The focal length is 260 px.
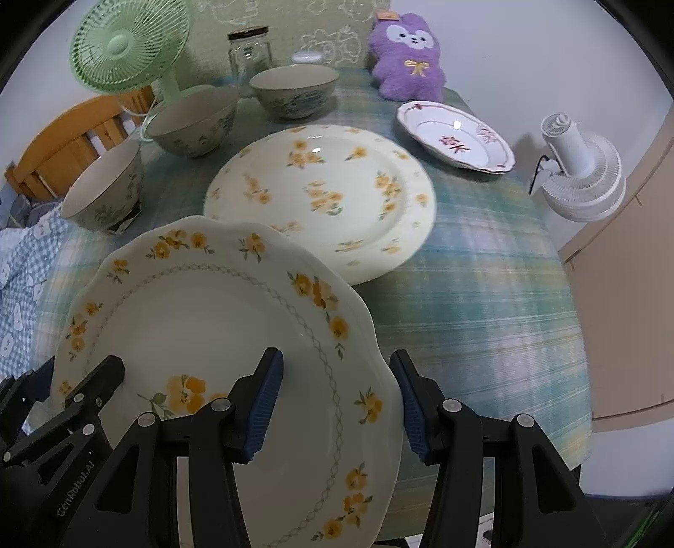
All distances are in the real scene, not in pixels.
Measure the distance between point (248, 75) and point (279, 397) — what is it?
0.48 m

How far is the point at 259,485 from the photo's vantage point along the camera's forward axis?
98 millimetres

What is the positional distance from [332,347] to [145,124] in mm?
540

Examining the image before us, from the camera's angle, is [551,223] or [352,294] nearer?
[352,294]

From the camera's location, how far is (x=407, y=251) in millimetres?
182

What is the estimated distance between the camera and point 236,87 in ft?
1.12

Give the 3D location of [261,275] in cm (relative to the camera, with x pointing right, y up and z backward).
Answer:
(-3.8, 0.7, -13.0)

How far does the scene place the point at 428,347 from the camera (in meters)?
0.19

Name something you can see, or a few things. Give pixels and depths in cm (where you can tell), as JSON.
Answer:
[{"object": "white fan", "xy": [581, 169]}, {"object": "large round flowered plate", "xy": [324, 190], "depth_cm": 24.2}, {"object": "small red-patterned plate", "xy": [454, 135], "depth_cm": 31.0}]

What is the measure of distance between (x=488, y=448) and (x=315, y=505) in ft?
0.26

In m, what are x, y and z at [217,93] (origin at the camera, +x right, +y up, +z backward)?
(-0.161, 0.267, -0.252)

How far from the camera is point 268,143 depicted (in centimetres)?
24.1

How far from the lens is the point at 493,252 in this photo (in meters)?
0.23

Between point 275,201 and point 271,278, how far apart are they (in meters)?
0.13

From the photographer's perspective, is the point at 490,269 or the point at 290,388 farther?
the point at 490,269

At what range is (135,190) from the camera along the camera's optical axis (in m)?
0.21

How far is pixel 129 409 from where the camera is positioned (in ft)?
0.36
